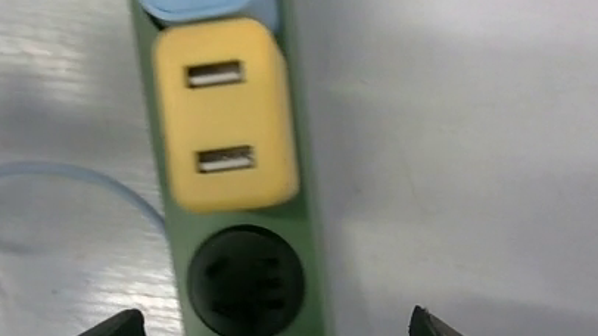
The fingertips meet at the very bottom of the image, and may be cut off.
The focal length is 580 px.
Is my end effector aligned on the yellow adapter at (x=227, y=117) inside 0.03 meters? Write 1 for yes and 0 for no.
0
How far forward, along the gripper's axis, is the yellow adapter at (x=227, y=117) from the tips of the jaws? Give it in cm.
Roughly 1.8 centimeters ahead of the tips.
